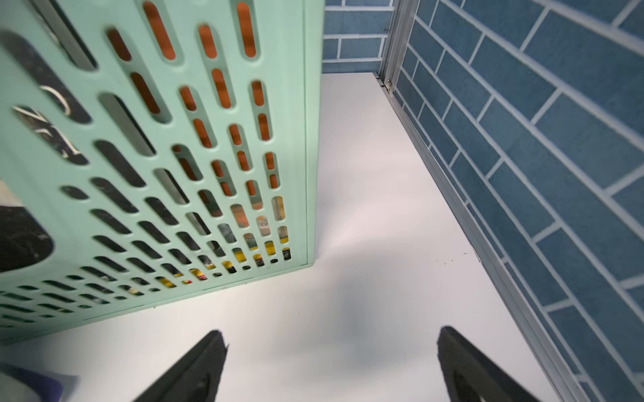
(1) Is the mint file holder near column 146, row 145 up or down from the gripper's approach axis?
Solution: You'd move up.
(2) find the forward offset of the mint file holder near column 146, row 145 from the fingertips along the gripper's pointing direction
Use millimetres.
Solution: Around 33 mm forward.
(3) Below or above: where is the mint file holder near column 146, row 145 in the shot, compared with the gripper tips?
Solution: The mint file holder near column 146, row 145 appears above the gripper tips in the shot.
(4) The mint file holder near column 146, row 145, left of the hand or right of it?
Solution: For the mint file holder near column 146, row 145, it's left.
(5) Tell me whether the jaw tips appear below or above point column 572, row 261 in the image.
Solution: The jaw tips appear below point column 572, row 261 in the image.
